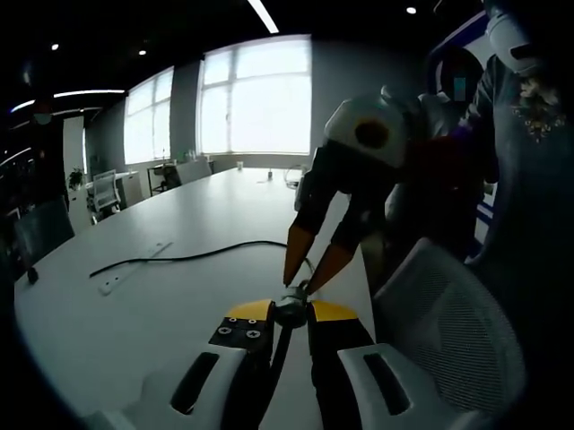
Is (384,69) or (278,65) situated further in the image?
(278,65)

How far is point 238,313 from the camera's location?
0.088 m

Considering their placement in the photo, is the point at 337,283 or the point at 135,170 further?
the point at 135,170

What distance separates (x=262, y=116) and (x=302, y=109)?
567 millimetres

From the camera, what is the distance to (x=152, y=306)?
278 mm

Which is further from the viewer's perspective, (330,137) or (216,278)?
(216,278)

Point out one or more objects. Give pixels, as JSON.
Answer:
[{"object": "mesh chair", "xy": [439, 322]}]

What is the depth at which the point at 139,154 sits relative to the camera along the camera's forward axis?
3.191 meters

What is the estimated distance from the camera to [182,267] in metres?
0.414

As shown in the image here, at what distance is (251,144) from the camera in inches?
99.40

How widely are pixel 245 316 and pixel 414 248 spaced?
12.61 inches

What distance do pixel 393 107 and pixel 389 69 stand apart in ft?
8.489

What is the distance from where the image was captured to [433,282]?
0.728ft

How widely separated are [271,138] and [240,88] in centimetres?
95.5

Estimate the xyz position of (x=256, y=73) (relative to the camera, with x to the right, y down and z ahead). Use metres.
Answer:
(-0.491, -2.062, 2.116)

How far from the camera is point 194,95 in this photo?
7.871 ft

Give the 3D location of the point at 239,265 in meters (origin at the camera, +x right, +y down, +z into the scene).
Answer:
(-0.126, 0.119, 0.444)

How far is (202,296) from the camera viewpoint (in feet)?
1.101
